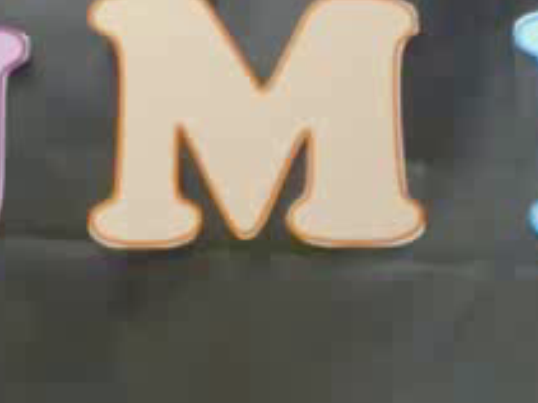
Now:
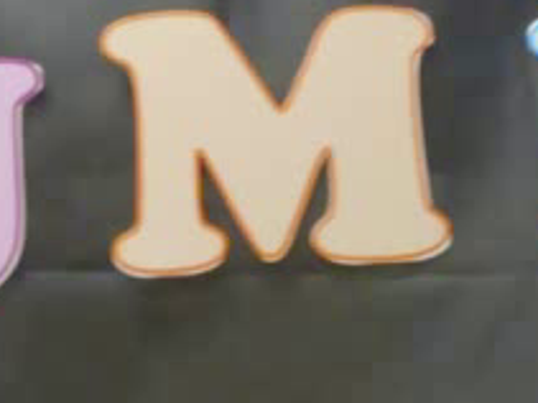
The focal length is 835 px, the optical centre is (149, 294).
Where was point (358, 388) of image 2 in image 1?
[323, 370]
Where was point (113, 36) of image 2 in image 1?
[102, 11]
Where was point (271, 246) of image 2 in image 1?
[246, 224]
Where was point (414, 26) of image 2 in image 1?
[401, 16]
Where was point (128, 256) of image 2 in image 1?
[104, 227]
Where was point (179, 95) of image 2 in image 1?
[164, 71]
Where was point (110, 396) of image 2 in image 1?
[77, 366]
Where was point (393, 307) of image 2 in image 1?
[365, 292]
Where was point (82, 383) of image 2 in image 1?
[50, 353]
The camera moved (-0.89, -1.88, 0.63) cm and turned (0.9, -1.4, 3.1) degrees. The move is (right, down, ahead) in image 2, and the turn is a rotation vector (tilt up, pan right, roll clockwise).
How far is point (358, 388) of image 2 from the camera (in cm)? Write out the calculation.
Same point in image 1: (323, 370)
Lens distortion: too large to triangulate
Depth by eye ≈ 84.0 cm
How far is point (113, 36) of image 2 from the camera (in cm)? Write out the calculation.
Same point in image 1: (102, 11)
Lens distortion: too large to triangulate
Depth by eye ≈ 88.2 cm
